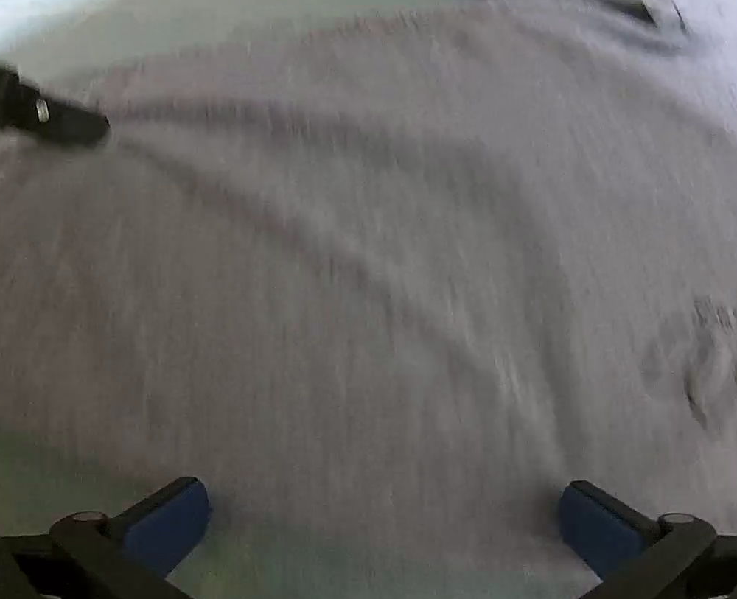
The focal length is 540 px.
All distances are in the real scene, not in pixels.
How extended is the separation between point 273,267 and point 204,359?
0.135ft

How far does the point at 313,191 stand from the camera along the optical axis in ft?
0.69

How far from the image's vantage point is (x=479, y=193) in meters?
0.20

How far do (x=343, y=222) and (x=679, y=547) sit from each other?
0.517ft

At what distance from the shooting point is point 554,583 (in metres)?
0.14

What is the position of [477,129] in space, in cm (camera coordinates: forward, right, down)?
(22.2, 4.6, -7.3)

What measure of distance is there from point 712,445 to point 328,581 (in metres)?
0.13

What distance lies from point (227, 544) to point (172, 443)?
0.04 m

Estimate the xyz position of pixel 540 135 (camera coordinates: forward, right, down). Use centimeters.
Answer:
(21.8, 7.2, -7.1)

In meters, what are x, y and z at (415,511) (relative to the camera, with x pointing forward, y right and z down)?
(0.150, 0.014, 0.062)

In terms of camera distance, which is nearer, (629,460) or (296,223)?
(629,460)

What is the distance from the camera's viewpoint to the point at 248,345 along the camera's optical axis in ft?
0.59

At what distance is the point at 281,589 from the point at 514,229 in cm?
14.5

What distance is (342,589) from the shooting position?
141 mm

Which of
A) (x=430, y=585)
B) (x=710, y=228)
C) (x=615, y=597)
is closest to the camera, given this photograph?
(x=615, y=597)

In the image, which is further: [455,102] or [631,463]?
[455,102]

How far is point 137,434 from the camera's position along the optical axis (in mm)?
168

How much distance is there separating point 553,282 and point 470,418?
0.06 meters

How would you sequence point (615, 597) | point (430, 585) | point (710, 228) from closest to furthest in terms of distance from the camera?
point (615, 597) < point (430, 585) < point (710, 228)

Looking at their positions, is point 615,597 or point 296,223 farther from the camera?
point 296,223

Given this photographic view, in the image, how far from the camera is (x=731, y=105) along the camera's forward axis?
8.64 inches

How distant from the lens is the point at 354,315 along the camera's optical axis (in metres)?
0.18

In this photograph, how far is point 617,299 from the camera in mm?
176
